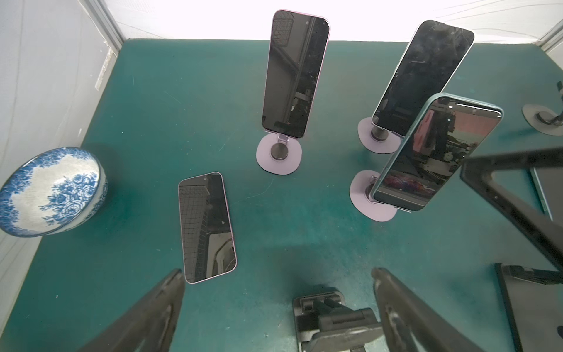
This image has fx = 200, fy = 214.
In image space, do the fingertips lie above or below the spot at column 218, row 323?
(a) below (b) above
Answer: b
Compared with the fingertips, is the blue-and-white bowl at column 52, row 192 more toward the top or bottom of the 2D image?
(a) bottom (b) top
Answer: b
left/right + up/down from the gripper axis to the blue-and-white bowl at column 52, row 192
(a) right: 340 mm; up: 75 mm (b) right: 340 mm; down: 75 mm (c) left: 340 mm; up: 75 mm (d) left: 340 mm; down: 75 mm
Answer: d
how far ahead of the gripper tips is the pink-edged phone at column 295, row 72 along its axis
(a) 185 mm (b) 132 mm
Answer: a
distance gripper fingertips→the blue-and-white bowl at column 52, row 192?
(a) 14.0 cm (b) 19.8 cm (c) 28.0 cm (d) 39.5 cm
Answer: d
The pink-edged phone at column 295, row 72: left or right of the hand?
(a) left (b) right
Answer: b
